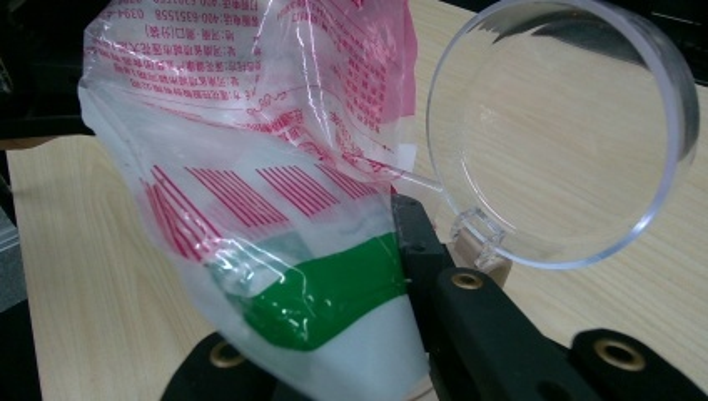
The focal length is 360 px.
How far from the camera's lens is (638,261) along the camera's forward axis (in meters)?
0.242

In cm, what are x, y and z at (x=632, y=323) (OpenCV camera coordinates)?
(16.6, 7.3, 21.4)

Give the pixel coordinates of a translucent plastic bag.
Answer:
(257,182)

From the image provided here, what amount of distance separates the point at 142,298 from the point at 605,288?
307 mm

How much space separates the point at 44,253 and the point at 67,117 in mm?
228

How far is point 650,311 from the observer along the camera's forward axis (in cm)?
21.8

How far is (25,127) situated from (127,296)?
16.7 cm

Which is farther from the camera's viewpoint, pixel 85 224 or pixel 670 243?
pixel 85 224

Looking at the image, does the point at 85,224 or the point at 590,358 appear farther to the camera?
the point at 85,224

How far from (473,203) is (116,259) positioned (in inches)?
10.41

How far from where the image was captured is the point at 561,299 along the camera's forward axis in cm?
22.6

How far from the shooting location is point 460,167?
143 mm

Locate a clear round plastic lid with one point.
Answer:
(563, 126)

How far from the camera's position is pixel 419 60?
447mm

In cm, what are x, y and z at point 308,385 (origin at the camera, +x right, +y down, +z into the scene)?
(-0.7, 2.9, 5.7)

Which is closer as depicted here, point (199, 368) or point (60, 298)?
point (199, 368)

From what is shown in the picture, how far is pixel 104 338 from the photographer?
230mm

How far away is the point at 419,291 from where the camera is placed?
0.251ft

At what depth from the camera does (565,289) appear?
231 millimetres
